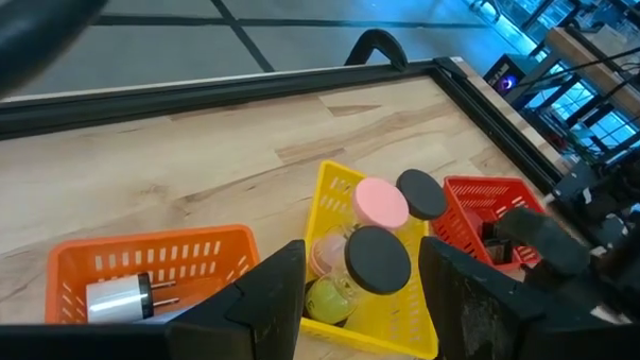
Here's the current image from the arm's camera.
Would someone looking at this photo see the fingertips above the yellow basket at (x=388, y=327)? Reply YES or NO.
YES.
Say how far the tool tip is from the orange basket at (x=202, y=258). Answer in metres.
0.17
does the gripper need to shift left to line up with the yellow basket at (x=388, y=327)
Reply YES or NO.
NO.
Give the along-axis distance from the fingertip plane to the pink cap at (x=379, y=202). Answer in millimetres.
134
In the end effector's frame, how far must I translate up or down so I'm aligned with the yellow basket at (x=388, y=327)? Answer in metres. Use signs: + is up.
-0.15
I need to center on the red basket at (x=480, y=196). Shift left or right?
right
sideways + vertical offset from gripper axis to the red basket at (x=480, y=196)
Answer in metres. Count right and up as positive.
0.18, -0.10
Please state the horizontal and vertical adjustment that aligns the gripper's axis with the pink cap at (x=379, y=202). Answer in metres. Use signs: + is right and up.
0.02, -0.03
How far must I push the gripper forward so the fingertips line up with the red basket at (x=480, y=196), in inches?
13
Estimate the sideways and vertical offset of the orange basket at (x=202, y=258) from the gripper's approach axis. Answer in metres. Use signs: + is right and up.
-0.11, -0.07
